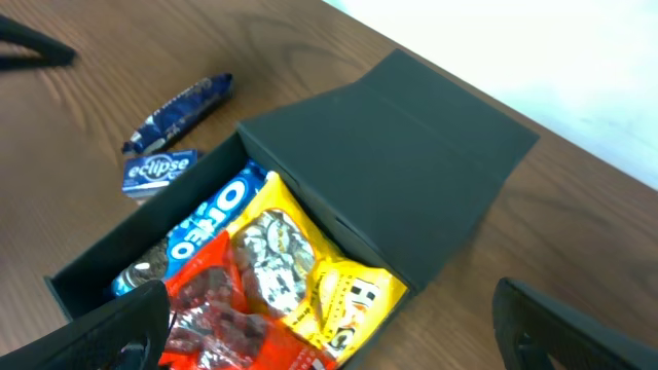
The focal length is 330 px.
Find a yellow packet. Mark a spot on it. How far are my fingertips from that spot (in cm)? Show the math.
Where the fingertips would meet: at (325, 305), depth ≈ 9.5 cm
Yellow packet: at (332, 297), depth ≈ 24.5 cm
Ahead = object depth - fingertip depth = 24.5 - 9.5 = 15.0 cm
Right of the fingertips ≈ 0.5 cm
Down from the fingertips ≈ 4.9 cm
Total distance = sqrt(ahead^2 + right^2 + down^2) = sqrt(15.0^2 + 0.5^2 + 4.9^2) = 15.8 cm
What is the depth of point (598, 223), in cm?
32.1
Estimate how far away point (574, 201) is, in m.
0.33
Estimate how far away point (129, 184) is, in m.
0.33
